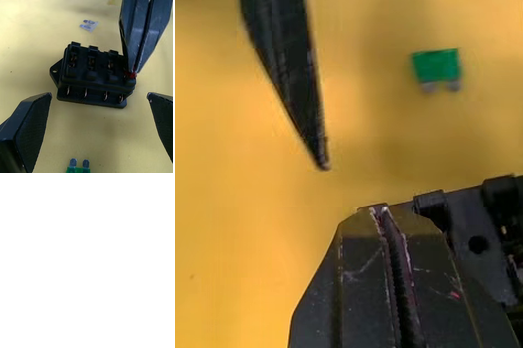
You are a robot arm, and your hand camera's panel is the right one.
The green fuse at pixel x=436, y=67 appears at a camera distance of 0.16 meters.
